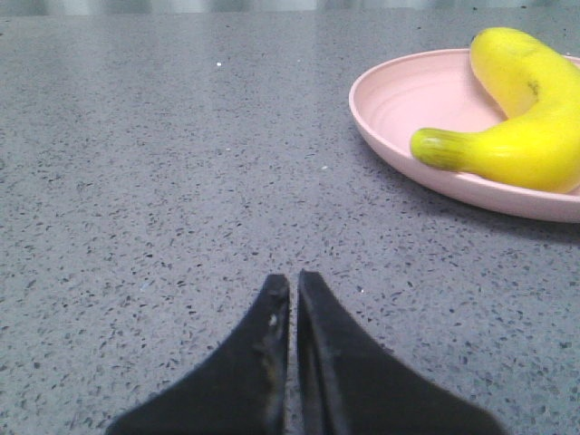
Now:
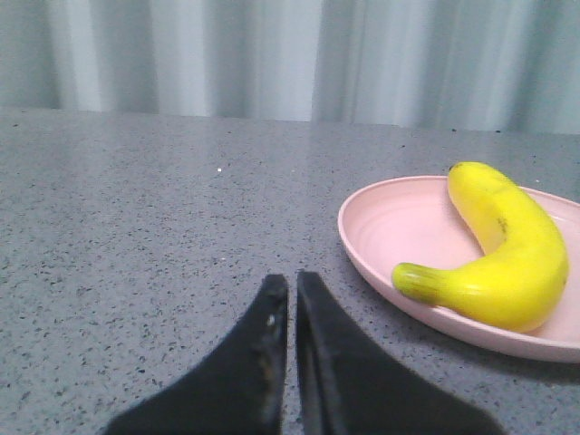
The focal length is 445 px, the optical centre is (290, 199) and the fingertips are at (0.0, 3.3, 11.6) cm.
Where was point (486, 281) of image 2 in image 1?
[517, 141]
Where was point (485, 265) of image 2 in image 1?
[516, 125]
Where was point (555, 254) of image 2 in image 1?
out of view
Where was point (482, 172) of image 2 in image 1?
[510, 36]
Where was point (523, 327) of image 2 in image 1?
[558, 187]
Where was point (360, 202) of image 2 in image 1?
[373, 82]
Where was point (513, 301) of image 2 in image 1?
[548, 159]
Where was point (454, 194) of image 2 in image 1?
[478, 64]
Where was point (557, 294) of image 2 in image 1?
out of view
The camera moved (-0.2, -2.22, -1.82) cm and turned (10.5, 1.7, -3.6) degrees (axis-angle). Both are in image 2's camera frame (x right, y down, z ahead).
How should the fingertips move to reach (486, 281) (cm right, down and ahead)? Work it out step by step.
Match in image 1: (517, 141)
Lens distortion: small
Without the rotation = (517, 141) rotated by (-10.5, -1.7, 3.6) degrees = (500, 237)
Shift in y = 237 - 281 = -44 px
Pixels from centre = 237 - 199 = 38 px
Depth = (focal length * move down - pixels from centre * move ahead) / shift = (445 * (-2.22) - 38 * (-1.82)) / (-44) = (-987.9 - (-69.16)) / (-44) = -918.74 / (-44) = 20.9 cm
Right of the camera = (x - centre x) * depth / focal length = (486 - 290) * 20.9 / 445 = 9.2 cm
Down from the camera = (y - centre y) * depth / focal length = (281 - 199) * 20.9 / 445 = 3.9 cm
Offset = (right, down, depth) - fingertips = (9.2, 3.9, 20.9) - (0.0, 3.3, 11.6) = (9.2, 0.6, 9.3) cm
Between the fingers? no
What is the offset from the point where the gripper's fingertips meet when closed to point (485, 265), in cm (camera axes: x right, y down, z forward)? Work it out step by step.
Match in image 1: (516, 125)
Lens distortion: small
Without the rotation = (516, 125) rotated by (-10.5, -1.7, 3.6) degrees = (499, 221)
Shift in y = 221 - 265 = -44 px
Pixels from centre = 221 - 199 = 22 px
Depth = (focal length * move down - pixels from centre * move ahead) / shift = (445 * (-2.22) - 22 * (-1.82)) / (-44) = (-987.9 - (-40.04)) / (-44) = -947.86 / (-44) = 21.5 cm
Right of the camera ≈ 9.3 cm
Down from the camera ≈ 3.1 cm
Offset = (right, down, depth) - fingertips = (9.3, 3.1, 21.5) - (0.0, 3.3, 11.6) = (9.3, -0.2, 9.9) cm
Between the fingers? no
